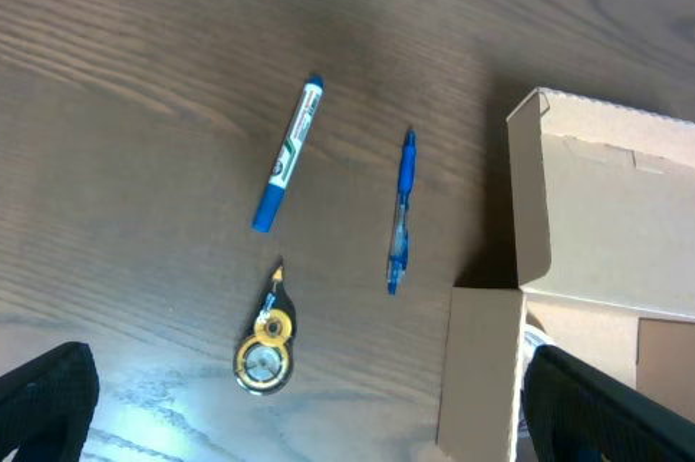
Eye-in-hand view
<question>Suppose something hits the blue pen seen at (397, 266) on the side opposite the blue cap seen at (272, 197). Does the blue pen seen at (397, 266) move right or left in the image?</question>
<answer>left</answer>
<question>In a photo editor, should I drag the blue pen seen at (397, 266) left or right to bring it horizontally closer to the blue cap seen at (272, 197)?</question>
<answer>left</answer>
